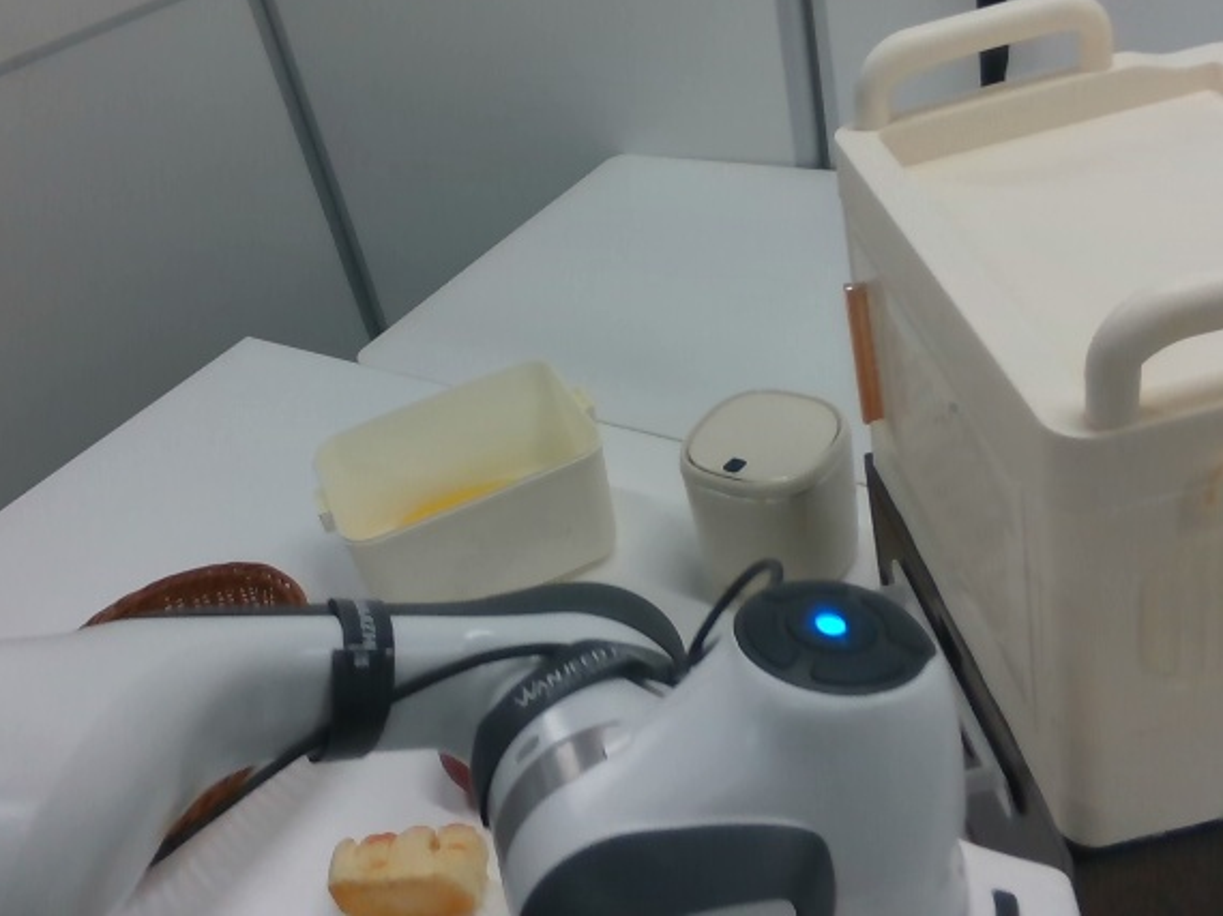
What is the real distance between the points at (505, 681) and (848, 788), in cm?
14.6
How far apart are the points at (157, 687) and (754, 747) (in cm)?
20.2
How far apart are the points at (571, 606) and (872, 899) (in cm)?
16.2
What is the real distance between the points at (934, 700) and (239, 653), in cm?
25.0
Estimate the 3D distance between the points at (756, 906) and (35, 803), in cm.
23.2
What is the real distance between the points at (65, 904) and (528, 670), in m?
0.192
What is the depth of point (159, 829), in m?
0.434
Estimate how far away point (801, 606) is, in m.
0.474
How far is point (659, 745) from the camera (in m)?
0.455
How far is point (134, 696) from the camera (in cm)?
42.5
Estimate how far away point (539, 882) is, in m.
0.445
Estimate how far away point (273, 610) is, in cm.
51.7
